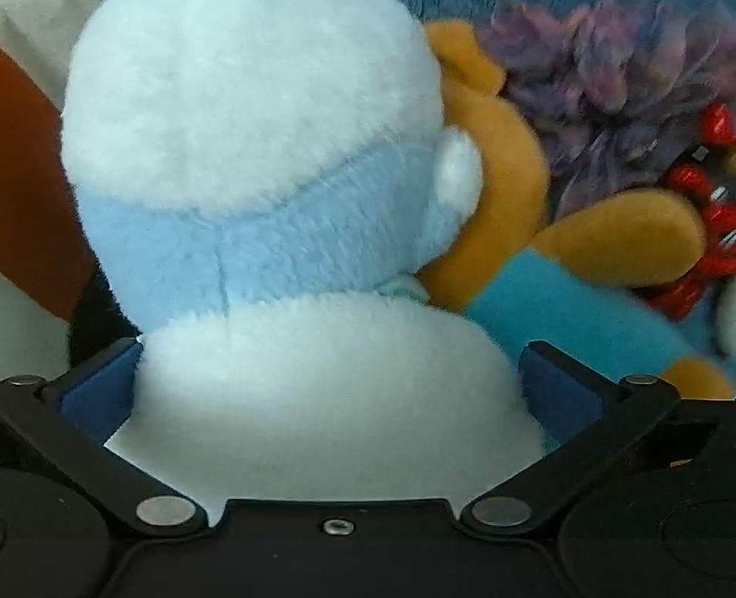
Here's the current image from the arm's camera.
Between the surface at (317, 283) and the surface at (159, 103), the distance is 5.1 cm.
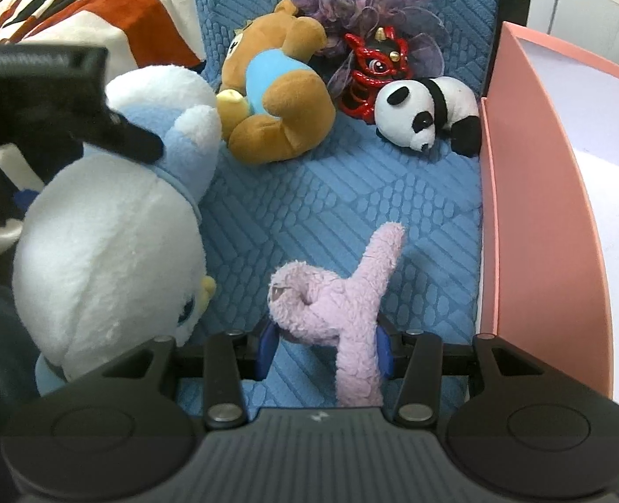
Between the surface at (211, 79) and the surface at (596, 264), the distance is 42.6 cm.
